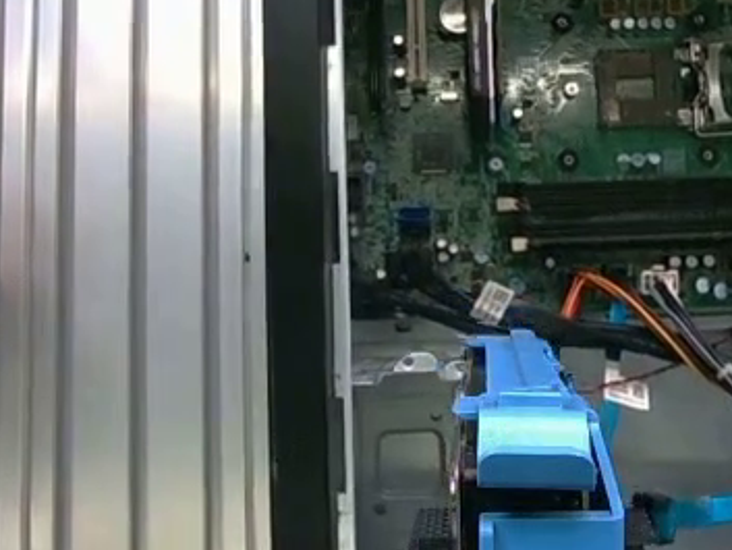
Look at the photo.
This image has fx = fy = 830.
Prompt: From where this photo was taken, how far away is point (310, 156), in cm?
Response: 28.0 cm

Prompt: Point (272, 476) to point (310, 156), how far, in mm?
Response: 105 mm

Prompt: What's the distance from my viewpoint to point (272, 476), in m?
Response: 0.276 m

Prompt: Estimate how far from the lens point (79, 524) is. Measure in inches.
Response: 18.2 in

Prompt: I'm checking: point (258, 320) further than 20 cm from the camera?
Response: Yes

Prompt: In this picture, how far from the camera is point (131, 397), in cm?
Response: 46.4 cm

